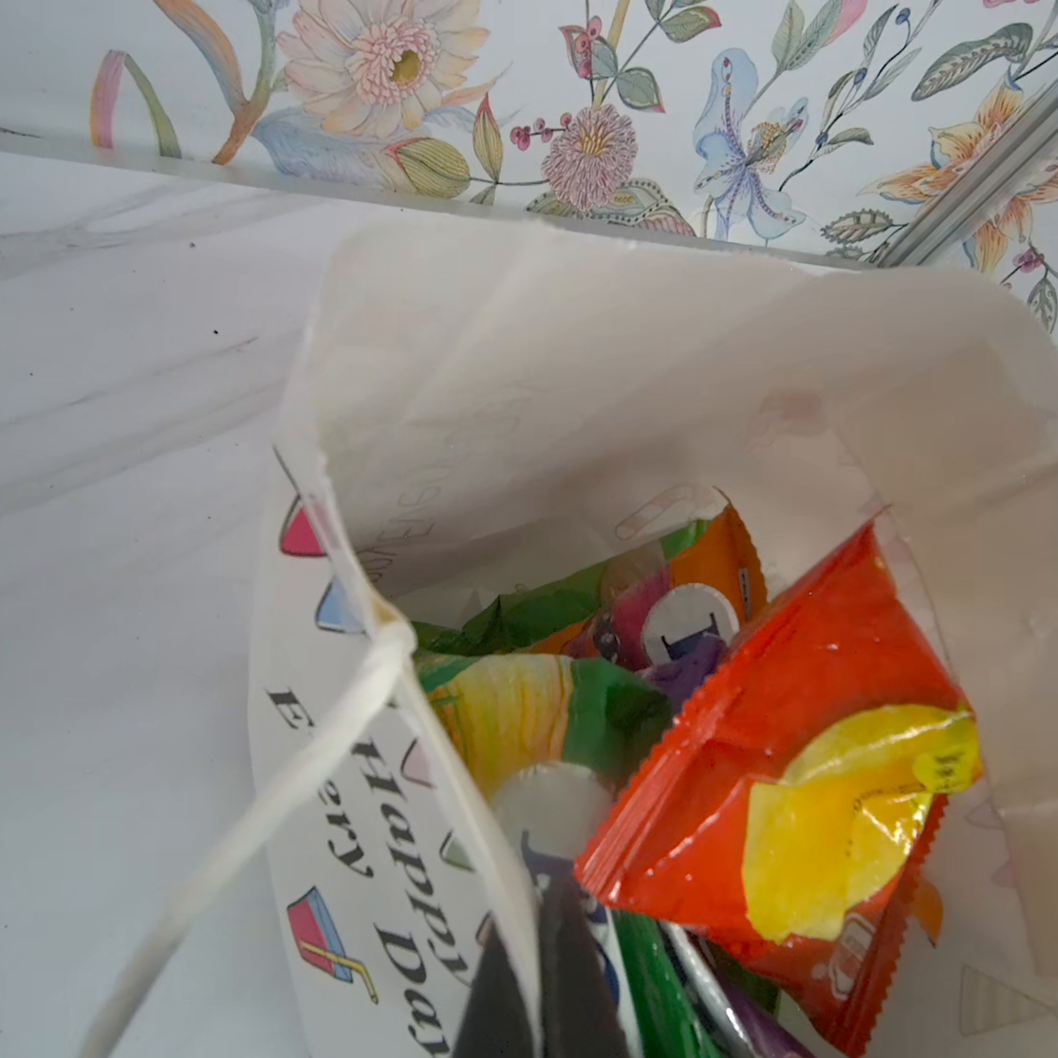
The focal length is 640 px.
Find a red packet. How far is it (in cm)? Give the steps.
Position in the image: (768, 832)
Opposite edges: (726, 948), (921, 632)
Span in pixels = √((921 − 726)² + (948 − 632)²) = 371 px
Physical span ≈ 6.7 cm
Distance = focal length × physical span ÷ span in pixels = 640 × 6.7 ÷ 371 = 11.6 cm
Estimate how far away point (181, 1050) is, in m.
0.244
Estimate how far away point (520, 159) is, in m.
0.541
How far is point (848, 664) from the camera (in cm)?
11.8
